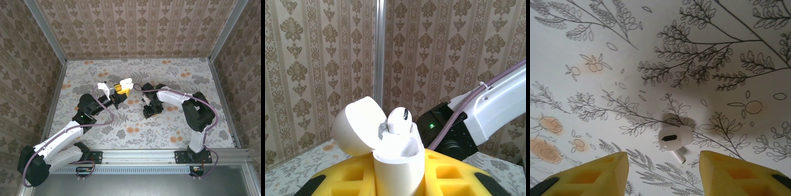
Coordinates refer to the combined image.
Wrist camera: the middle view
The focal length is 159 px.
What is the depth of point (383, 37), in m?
0.843
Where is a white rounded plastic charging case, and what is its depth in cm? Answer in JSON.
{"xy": [397, 165], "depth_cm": 5.5}
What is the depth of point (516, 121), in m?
0.613
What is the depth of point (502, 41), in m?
0.585
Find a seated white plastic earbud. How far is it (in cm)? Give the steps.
Position in the image: (399, 119)
Opposite edges: (387, 120), (412, 120)
Size in the image = 412 - 387 = 25 px
Real size ~ 1.3 cm
Depth = focal length * real size / size in the image = 159 * 1.3 / 25 = 8.3 cm
